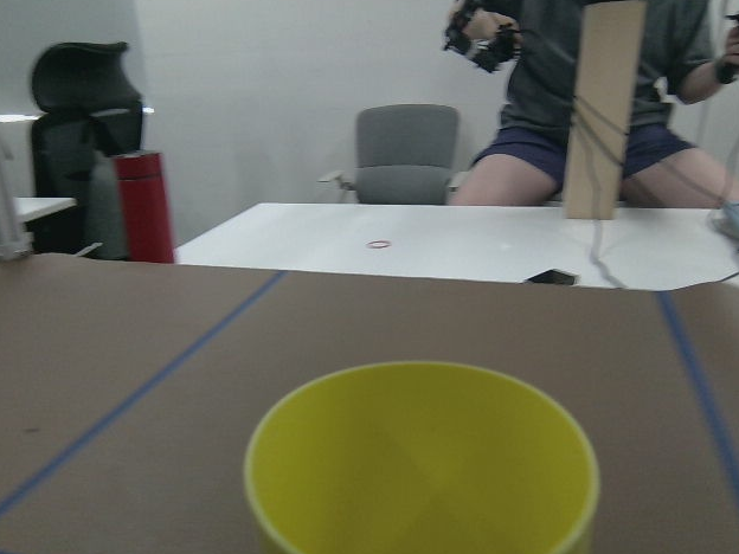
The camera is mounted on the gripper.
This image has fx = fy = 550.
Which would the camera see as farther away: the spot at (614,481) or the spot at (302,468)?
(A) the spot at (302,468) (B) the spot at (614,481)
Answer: (B) the spot at (614,481)
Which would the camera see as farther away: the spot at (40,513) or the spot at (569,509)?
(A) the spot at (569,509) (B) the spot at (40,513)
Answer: (B) the spot at (40,513)
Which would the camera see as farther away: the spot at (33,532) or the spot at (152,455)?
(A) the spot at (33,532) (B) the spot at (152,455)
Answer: (B) the spot at (152,455)
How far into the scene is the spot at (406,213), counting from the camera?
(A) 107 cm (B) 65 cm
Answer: (A) 107 cm
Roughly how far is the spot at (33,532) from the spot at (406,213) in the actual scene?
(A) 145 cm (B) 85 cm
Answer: (B) 85 cm
